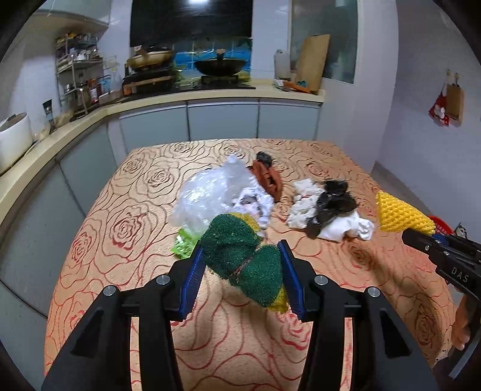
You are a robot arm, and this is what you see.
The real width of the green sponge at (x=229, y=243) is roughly 3.1 cm.
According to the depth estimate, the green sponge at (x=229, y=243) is 10.4 cm from the camera.
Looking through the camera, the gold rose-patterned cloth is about 14.3 cm away.
